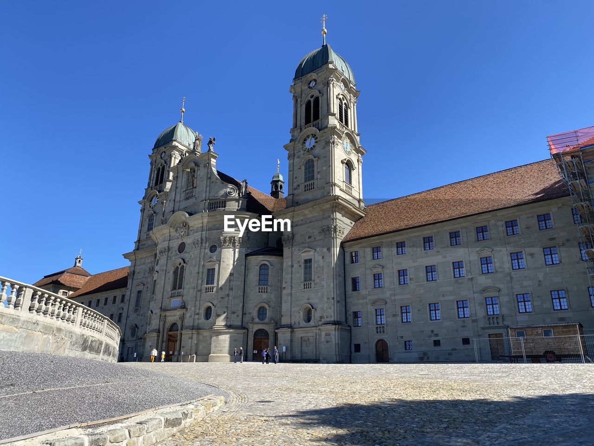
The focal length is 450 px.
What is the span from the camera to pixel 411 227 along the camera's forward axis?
132 ft

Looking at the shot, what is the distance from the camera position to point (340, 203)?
147ft

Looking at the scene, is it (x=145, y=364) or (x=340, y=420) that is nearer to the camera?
(x=340, y=420)

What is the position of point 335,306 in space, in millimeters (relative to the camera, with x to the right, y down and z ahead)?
(3507, 7672, 41219)

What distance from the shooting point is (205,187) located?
53.7 meters

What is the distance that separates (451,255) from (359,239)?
8.95 metres

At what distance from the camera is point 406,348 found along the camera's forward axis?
125 feet

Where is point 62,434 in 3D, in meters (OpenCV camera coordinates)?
(-3.89, 3.51, 7.46)

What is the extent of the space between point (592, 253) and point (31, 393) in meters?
32.3

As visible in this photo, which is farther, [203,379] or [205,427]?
[203,379]

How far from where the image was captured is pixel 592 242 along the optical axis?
98.8 feet

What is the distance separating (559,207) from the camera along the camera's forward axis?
33875mm

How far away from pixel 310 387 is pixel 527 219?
2583cm

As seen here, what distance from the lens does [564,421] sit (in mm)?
9656

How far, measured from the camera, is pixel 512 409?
11.3m

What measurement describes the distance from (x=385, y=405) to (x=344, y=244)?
106 feet

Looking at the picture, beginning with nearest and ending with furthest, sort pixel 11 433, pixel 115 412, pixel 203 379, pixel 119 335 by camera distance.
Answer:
pixel 11 433 → pixel 115 412 → pixel 203 379 → pixel 119 335

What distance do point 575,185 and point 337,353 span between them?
22.7 m

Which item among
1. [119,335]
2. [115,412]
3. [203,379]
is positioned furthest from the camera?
[119,335]

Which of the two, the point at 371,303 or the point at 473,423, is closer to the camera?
the point at 473,423

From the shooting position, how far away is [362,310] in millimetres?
41594

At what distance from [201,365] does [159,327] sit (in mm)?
19113

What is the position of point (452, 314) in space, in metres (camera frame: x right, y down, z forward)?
(12.55, 7.39, 36.28)
